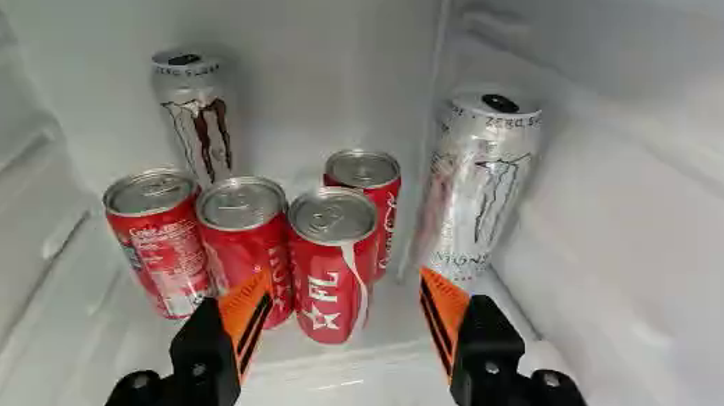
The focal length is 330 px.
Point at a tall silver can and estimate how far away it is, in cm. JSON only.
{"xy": [486, 127], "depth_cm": 19.3}
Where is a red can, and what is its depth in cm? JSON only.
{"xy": [334, 241], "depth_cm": 18.5}
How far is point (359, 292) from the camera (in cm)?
21.2
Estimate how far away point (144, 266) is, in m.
0.214
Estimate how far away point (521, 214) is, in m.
0.253
